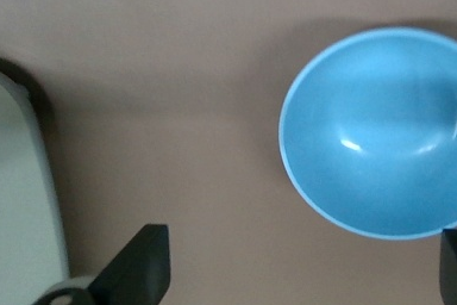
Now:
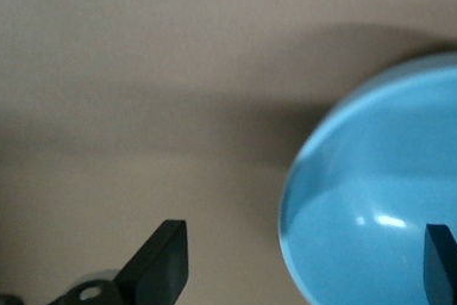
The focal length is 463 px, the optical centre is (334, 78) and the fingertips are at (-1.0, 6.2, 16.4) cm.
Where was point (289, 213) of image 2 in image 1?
[285, 138]
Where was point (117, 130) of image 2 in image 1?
[171, 97]
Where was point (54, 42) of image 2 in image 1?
[134, 37]
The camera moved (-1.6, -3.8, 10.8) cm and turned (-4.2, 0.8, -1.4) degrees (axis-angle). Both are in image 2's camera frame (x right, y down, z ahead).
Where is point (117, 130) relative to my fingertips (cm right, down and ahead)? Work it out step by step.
In image 1: (171, 97)
Lens distortion: small
Corrected for the turn = (171, 97) rotated by (4.2, -0.8, 1.4) degrees = (164, 59)
Disparity in y = 59 - 130 = -71 px
Pixels from centre = 59 - 78 = -19 px
Depth = (focal length × move down - pixels from centre × move ahead) / disparity = (463 × (-3.8) - (-19) × 10.8) / (-71) = (-1759.4 - (-205.2)) / (-71) = -1554.2 / (-71) = 21.9 cm
Right of the camera = (x - centre x) × depth / focal length = (117 - 334) × 21.9 / 463 = -10.3 cm
Down from the camera = (y - centre y) × depth / focal length = (130 - 78) × 21.9 / 463 = 2.5 cm
From the fingertips = (right, down, depth) - fingertips = (-10.3, 2.5, 21.9) - (-1.0, 6.2, 16.4) = (-9.3, -3.7, 5.5) cm
Between the fingers? no
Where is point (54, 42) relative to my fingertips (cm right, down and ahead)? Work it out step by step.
In image 1: (134, 37)
Lens distortion: small
Corrected for the turn = (134, 37) rotated by (4.2, -0.8, 1.4) degrees = (126, -3)
Disparity in x = 126 - 54 = 72 px
Pixels from centre = 126 - 334 = -208 px
Depth = (focal length × move right - pixels from centre × move ahead) / disparity = (463 × (-1.6) - (-208) × 10.8) / 72 = (-740.8 - (-2246.4)) / 72 = 1505.6 / 72 = 20.9 cm
Right of the camera ≈ -12.8 cm
Down from the camera ≈ -1.7 cm
From the fingertips = (right, down, depth) - fingertips = (-12.8, -1.7, 20.9) - (-1.0, 6.2, 16.4) = (-11.8, -7.9, 4.5) cm
Between the fingers? no
